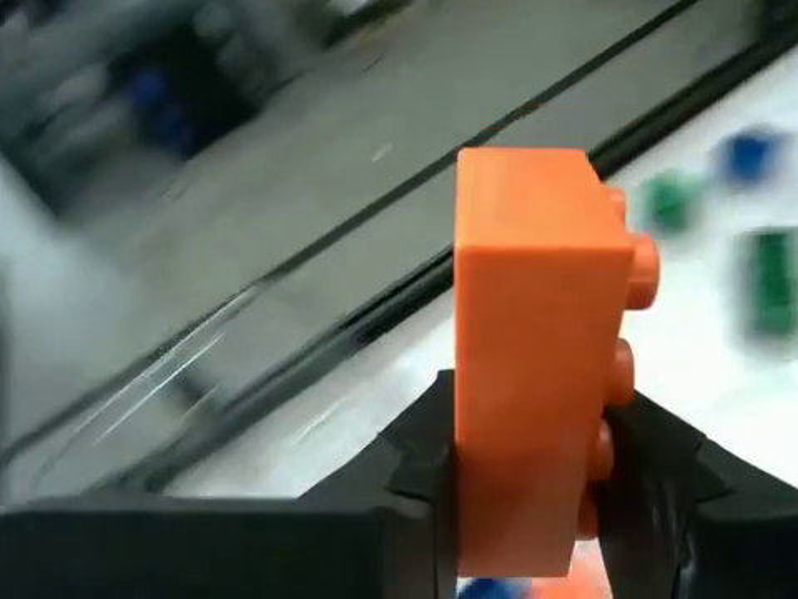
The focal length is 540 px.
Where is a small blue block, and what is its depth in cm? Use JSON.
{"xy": [748, 152], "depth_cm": 37.8}
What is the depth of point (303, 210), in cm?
211.2
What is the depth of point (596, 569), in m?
0.262
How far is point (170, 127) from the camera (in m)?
2.821
